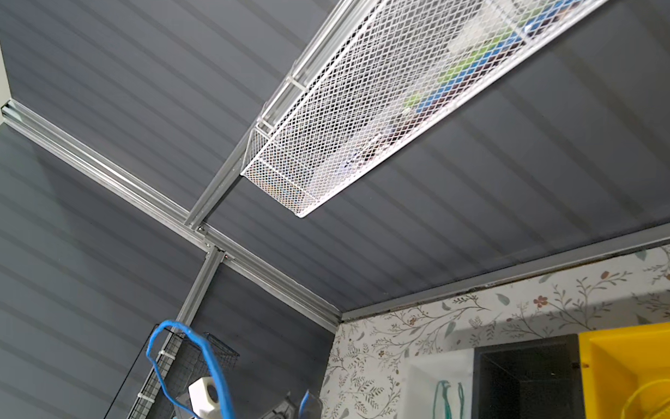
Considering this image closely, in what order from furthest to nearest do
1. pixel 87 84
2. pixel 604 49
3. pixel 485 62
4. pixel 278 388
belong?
pixel 278 388
pixel 87 84
pixel 604 49
pixel 485 62

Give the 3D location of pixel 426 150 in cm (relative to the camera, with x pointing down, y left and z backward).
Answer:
(-7.6, -12.0, -56.5)

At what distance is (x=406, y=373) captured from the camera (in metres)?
0.60

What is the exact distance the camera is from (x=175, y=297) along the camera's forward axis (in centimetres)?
79.6

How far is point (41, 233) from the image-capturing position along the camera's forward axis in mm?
667

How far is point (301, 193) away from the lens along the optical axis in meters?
0.49

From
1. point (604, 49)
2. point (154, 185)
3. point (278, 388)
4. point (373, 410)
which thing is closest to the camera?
point (604, 49)

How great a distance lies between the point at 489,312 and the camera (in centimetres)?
65.7

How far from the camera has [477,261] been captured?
72.3cm

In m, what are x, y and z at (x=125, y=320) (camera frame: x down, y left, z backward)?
(0.226, 0.455, -0.711)

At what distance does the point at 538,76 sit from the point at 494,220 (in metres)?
0.23

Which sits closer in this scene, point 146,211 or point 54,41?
point 54,41

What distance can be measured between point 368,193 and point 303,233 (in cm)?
20.2

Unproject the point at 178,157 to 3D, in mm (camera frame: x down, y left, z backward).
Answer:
(-101, 322, -710)

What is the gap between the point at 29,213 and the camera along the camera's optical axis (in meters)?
0.67

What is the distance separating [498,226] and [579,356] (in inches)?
9.28

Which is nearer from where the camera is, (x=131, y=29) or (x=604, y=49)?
(x=604, y=49)

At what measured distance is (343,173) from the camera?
1.463 ft

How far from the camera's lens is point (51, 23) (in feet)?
1.74

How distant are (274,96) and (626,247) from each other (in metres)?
0.51

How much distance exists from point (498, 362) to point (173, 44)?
61.1cm

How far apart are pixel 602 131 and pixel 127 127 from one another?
73.5cm

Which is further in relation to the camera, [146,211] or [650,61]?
[146,211]
